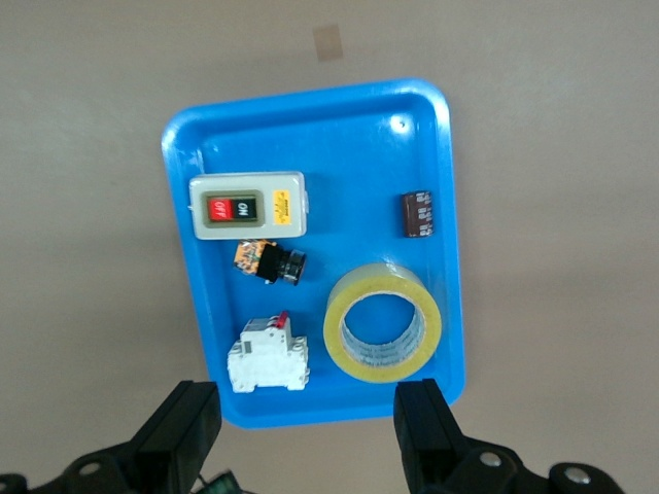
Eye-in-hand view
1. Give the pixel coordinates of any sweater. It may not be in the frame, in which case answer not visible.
not visible
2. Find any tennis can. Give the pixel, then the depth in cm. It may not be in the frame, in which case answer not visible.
not visible
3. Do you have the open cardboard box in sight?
No
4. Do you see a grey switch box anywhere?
Yes
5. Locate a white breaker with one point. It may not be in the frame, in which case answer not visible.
268,355
